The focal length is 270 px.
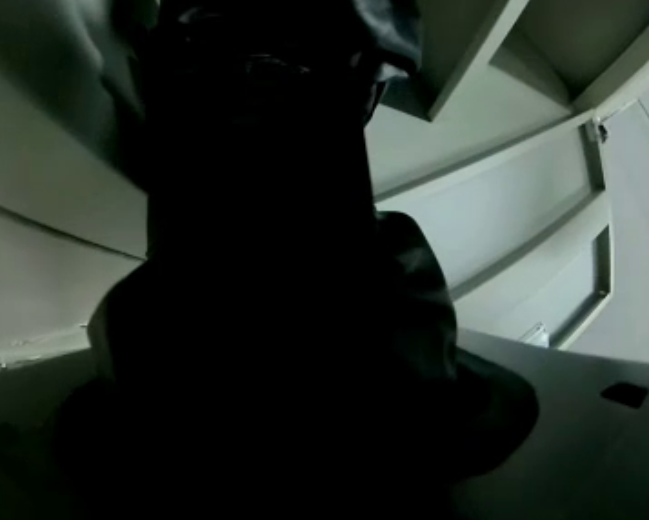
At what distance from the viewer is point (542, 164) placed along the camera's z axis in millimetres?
234

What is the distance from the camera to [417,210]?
210mm

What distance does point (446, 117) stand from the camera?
8.27 inches

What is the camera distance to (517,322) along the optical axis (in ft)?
0.84

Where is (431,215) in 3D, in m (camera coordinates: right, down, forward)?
(0.086, -0.033, 0.214)

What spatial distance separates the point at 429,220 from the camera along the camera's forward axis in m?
0.21

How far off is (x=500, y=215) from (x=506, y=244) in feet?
0.09

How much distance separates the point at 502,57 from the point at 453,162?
0.19 meters

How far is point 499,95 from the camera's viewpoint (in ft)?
0.75

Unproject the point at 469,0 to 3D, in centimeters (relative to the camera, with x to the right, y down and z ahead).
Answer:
(9.8, -15.3, 11.4)

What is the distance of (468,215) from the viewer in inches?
8.71

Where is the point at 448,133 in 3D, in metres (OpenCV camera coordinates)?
(0.110, -0.104, 0.212)

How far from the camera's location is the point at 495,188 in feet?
0.74

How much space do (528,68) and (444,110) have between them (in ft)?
0.61

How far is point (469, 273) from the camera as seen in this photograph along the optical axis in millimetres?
229

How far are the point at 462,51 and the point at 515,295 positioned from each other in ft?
0.72

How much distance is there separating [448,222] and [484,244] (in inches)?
1.73
